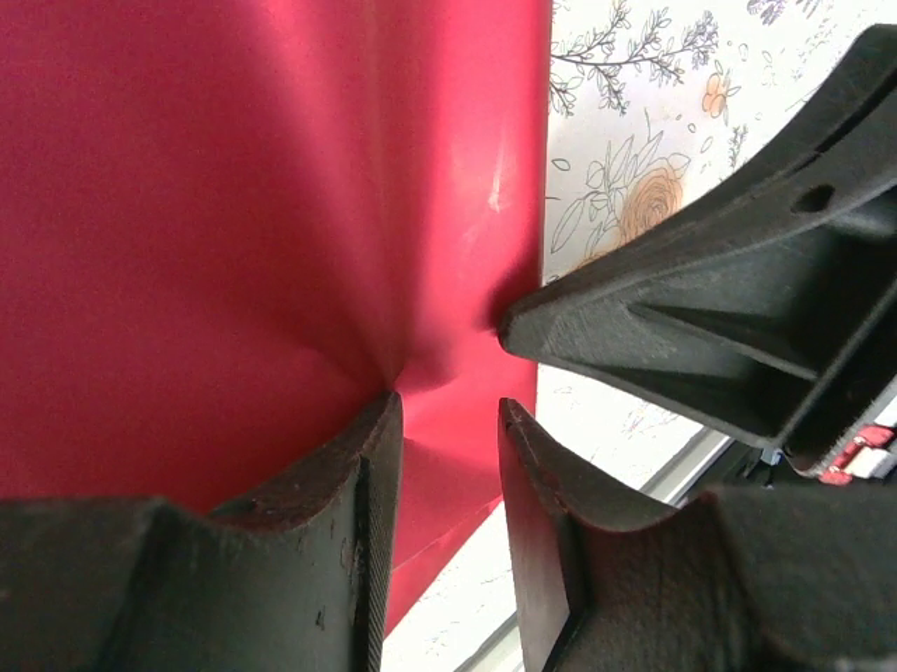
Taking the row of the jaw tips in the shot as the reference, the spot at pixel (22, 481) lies below it.
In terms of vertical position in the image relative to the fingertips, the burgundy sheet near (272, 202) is further up.
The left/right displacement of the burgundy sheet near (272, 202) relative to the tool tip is 0.04 m to the left.
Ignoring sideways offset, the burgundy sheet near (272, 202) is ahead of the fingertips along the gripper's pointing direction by 0.01 m.
